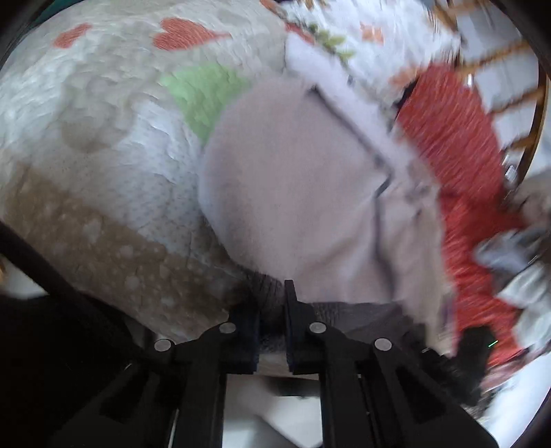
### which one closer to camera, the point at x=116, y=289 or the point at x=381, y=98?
the point at x=116, y=289

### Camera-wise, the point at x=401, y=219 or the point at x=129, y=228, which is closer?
the point at x=129, y=228

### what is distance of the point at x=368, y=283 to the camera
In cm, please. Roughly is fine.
about 19 cm

